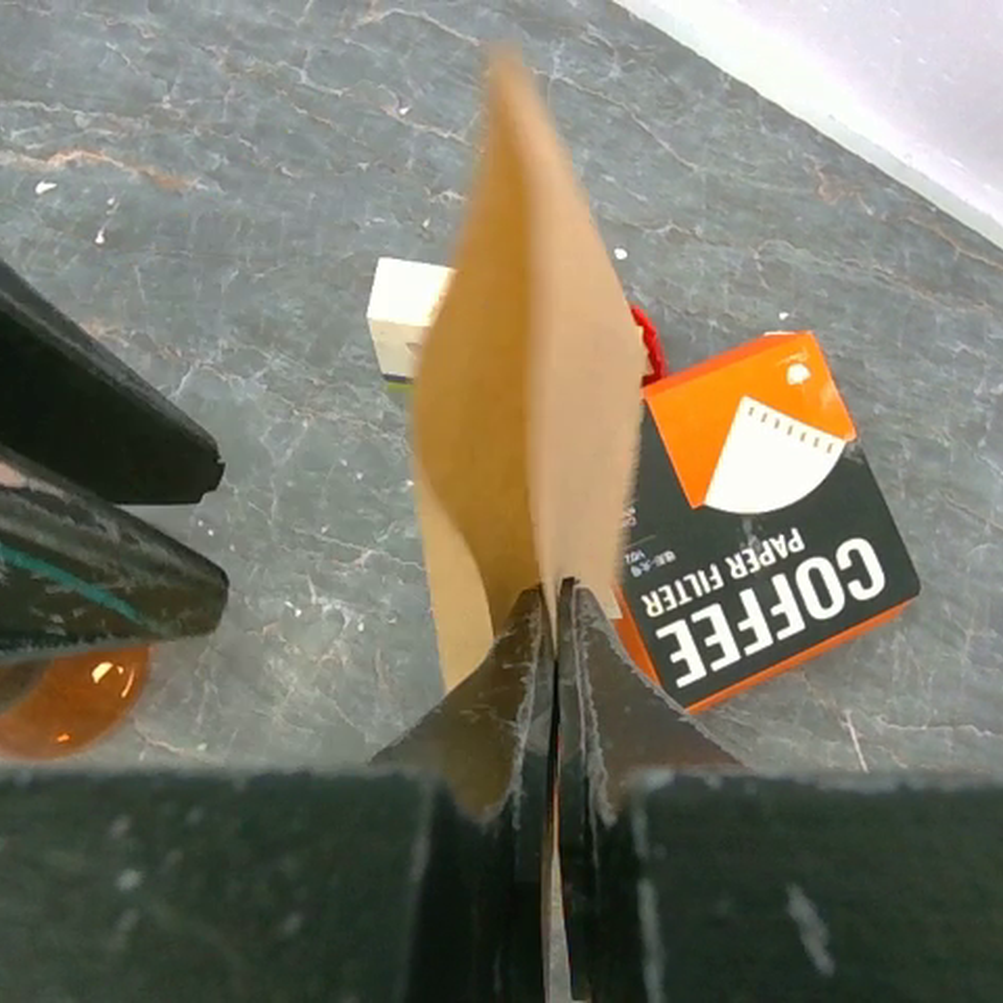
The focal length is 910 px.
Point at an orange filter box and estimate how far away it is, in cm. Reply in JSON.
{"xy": [765, 563], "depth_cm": 39.7}
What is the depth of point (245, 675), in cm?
42.9
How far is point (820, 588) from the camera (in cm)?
40.1
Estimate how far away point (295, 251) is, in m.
0.50
